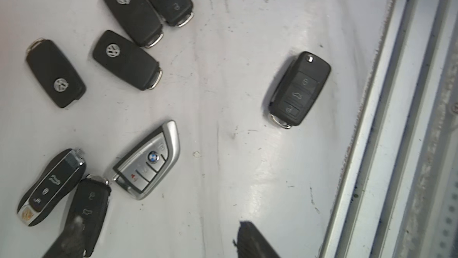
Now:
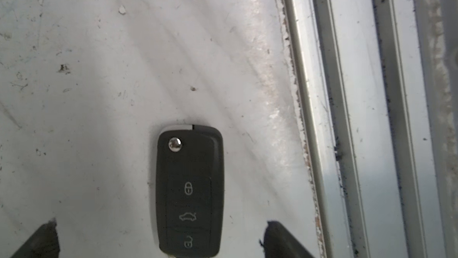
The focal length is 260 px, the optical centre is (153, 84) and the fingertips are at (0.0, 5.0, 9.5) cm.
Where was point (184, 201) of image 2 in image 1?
[300, 86]
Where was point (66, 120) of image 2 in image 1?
[252, 22]
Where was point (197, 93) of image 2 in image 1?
[322, 49]
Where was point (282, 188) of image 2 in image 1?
[339, 120]
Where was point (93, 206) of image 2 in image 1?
[239, 71]
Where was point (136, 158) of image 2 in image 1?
[275, 61]
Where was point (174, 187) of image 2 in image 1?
[298, 77]
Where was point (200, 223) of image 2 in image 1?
[301, 101]
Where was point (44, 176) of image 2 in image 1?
[224, 41]
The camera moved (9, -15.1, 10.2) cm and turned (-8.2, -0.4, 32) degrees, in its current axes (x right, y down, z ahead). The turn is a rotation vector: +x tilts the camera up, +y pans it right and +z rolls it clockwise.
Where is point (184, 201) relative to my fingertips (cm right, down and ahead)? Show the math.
In image 1: (300, 86)
Lens distortion: small
With the camera's turn undone = (300, 86) rotated by (8.2, 0.4, -32) degrees = (275, -32)
Shift in y = -32 − 201 = -233 px
Pixels from centre = -32 − 84 = -116 px
Depth = (focal length × move down − pixels from centre × move ahead) ÷ shift = (260 × (-15.1) − (-116) × 10.2) ÷ (-233) = (-3926 − (-1183.2)) ÷ (-233) = -2742.8 ÷ (-233) = 11.8 cm
Right of the camera ≈ 1.4 cm
Down from the camera ≈ 4.9 cm
From the fingertips = (right, down, depth) − fingertips = (1.4, 4.9, 11.8) − (0.0, 5.0, 9.5) = (1.4, -0.1, 2.3) cm
Between the fingers? no
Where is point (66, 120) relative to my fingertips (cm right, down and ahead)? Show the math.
In image 1: (252, 22)
Lens distortion: small
With the camera's turn undone = (252, 22) rotated by (8.2, 0.4, -32) degrees = (199, -65)
Shift in y = -65 − 120 = -185 px
Pixels from centre = -65 − 84 = -149 px
Depth = (focal length × move down − pixels from centre × move ahead) ÷ shift = (260 × (-15.1) − (-149) × 10.2) ÷ (-185) = (-3926 − (-1519.8)) ÷ (-185) = -2406.2 ÷ (-185) = 13.0 cm
Right of the camera = (x − centre x) × depth ÷ focal length = (66 − 153) × 13.0 ÷ 260 = -4.3 cm
Down from the camera = (y − centre y) × depth ÷ focal length = (120 − 84) × 13.0 ÷ 260 = 1.8 cm
From the fingertips = (right, down, depth) − fingertips = (-4.3, 1.8, 13.0) − (0.0, 5.0, 9.5) = (-4.3, -3.2, 3.5) cm
Between the fingers? no
